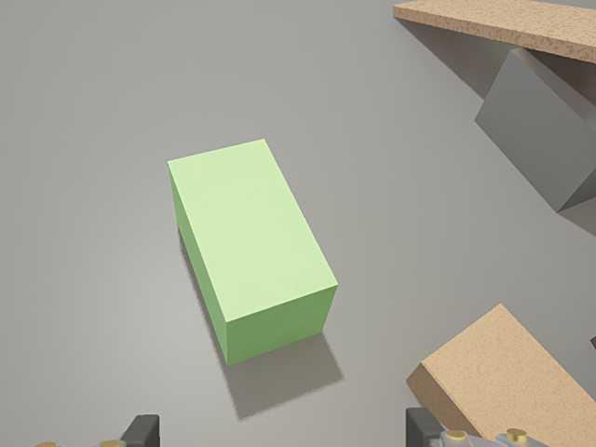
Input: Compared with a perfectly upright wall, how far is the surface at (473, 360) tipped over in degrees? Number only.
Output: 90
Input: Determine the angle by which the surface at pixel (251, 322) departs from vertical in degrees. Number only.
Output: 0
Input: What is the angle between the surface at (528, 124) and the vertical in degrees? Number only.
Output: 0
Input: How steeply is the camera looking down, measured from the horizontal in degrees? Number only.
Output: 55
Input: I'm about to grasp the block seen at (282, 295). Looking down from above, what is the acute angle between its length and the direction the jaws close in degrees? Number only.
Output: 69
